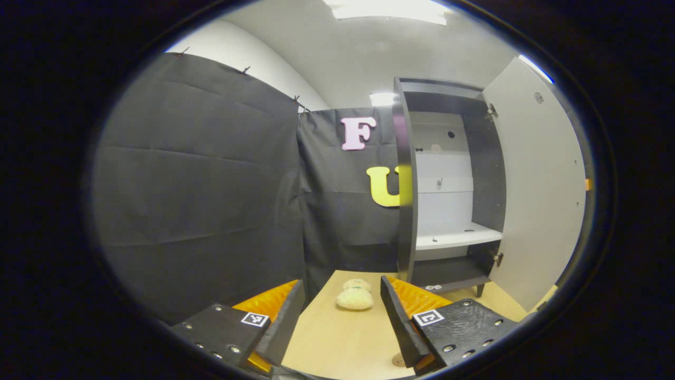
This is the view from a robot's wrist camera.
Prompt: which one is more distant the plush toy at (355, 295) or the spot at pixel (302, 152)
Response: spot at pixel (302, 152)

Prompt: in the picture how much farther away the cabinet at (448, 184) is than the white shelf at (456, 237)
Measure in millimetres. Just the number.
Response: 227

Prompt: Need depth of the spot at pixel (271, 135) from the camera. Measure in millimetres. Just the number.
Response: 1136

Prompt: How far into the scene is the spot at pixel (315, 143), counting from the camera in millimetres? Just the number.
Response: 1444

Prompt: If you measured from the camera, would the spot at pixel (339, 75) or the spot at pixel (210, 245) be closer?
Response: spot at pixel (210, 245)

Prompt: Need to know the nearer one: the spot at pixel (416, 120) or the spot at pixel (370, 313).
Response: spot at pixel (370, 313)

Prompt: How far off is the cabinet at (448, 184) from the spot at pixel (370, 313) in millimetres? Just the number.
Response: 812

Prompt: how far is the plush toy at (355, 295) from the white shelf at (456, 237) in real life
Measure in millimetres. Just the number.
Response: 508

